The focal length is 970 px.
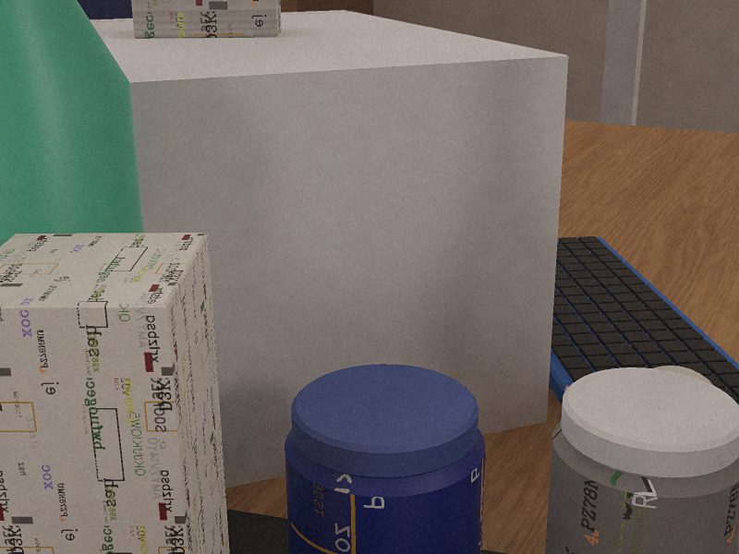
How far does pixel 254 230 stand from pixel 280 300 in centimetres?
4.2

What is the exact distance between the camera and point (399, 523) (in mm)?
391

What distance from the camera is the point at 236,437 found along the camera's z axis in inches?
20.90

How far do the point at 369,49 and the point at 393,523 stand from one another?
0.298 metres

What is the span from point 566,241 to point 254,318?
0.464 metres

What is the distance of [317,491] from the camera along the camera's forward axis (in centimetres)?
39.7

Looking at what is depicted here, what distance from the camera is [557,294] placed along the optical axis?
0.772 metres

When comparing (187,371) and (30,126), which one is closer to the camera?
(187,371)

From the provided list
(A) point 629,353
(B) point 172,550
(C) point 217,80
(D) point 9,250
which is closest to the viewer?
(B) point 172,550

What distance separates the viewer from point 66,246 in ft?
1.067

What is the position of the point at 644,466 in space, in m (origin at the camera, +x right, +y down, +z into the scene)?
(0.105, 0.073, 0.370)

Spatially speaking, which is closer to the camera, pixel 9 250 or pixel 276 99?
pixel 9 250

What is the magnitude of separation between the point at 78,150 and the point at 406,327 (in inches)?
9.51

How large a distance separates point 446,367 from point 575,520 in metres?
0.184

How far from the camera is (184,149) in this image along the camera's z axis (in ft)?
1.543

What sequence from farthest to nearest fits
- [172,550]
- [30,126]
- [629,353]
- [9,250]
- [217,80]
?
[629,353] → [217,80] → [30,126] → [9,250] → [172,550]

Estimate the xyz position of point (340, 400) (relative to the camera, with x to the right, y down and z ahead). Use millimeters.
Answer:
(-13, 54, 423)

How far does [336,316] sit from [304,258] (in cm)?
4.0

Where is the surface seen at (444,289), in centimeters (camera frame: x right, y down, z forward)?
(4.3, 0.7, 55.0)

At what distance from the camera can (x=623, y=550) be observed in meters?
0.382

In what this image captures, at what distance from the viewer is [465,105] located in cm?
51.8

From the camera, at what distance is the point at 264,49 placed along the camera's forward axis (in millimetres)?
578
